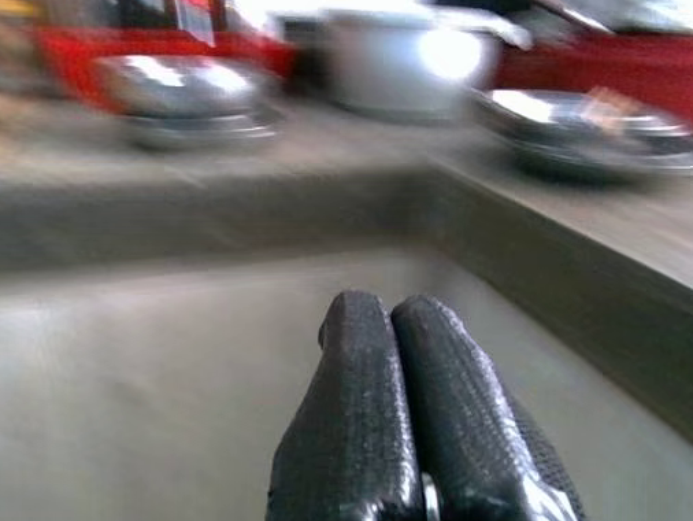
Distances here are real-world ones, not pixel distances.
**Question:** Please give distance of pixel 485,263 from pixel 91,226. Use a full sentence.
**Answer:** The real-world distance between pixel 485,263 and pixel 91,226 is approximately 0.329 meters.

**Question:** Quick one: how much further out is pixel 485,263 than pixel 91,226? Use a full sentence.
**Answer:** Behind pixel 91,226, at a greater camera distance, sits pixel 485,263, by 0.075 meters.

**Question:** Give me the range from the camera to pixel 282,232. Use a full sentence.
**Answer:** Pixel 282,232 lies at roughly 0.470 meters from the camera.

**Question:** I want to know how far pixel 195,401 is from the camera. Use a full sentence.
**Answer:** The camera is separated from pixel 195,401 by 0.511 meters.

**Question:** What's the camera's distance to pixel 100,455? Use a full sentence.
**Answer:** The depth at pixel 100,455 is 0.506 meters.

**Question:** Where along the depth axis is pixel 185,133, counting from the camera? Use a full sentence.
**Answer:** Pixel 185,133 lies at roughly 0.477 meters from the camera.

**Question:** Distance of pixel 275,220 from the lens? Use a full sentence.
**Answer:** Relative to the camera, pixel 275,220 sits at a depth of 0.464 meters.

